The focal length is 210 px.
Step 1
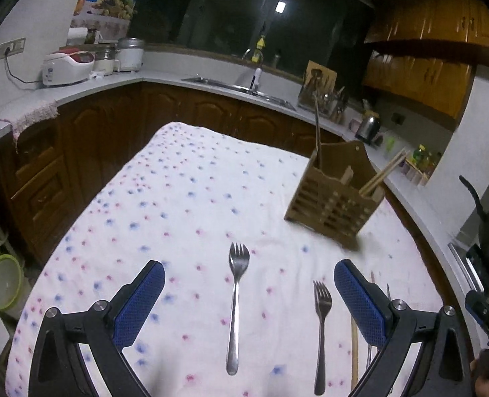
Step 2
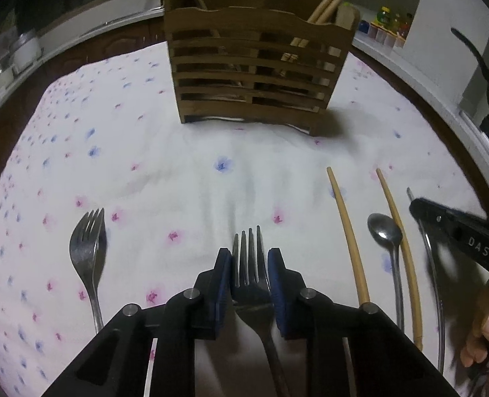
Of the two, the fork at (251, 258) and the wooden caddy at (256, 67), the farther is the wooden caddy.
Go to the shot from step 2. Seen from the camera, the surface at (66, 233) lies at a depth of 0.15 m.
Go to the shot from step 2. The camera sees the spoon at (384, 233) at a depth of 0.16 m.
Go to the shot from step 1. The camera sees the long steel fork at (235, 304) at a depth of 0.25 m.
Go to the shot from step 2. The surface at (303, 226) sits 0.17 m from the camera.
